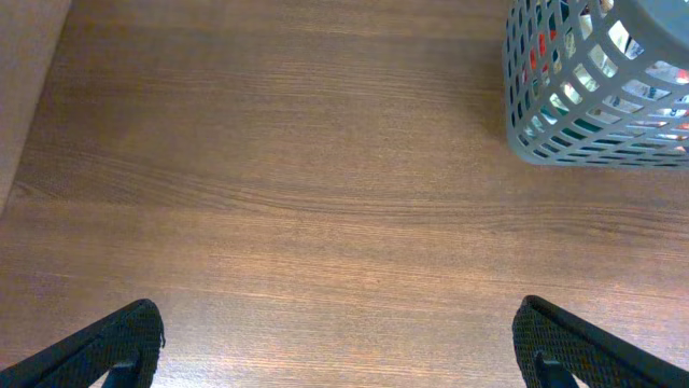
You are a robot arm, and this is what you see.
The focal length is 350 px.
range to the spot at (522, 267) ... 0.416m.
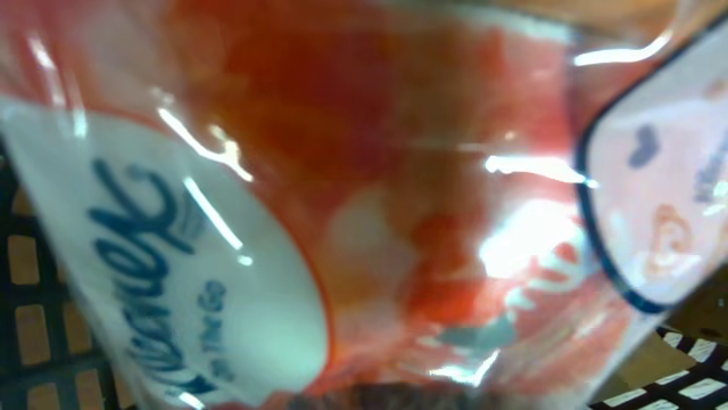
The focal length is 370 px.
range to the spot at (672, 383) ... 0.225m.
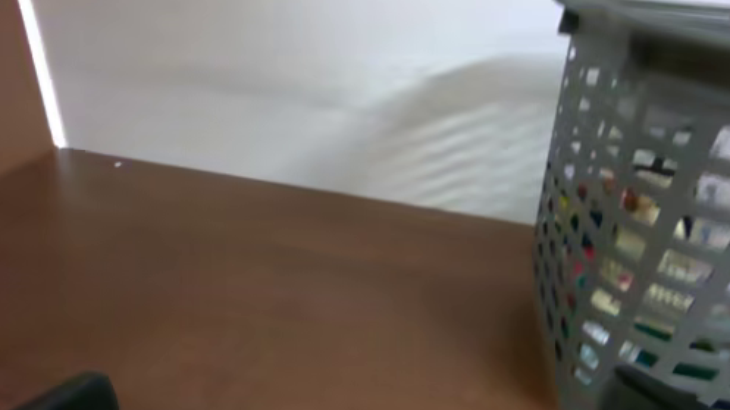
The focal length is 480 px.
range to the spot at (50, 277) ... 0.445m.
